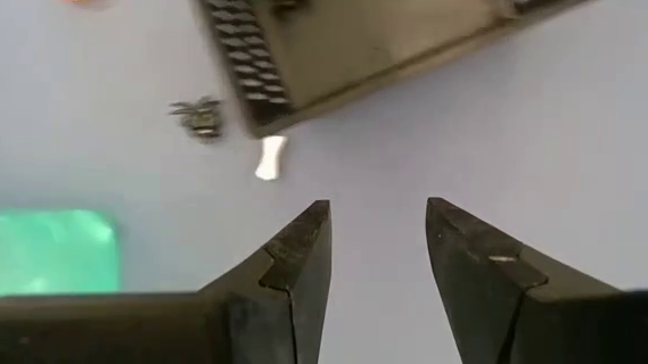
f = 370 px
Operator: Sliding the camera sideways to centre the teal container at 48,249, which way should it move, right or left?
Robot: Left.
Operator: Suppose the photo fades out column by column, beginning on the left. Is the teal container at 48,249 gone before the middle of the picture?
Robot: Yes.
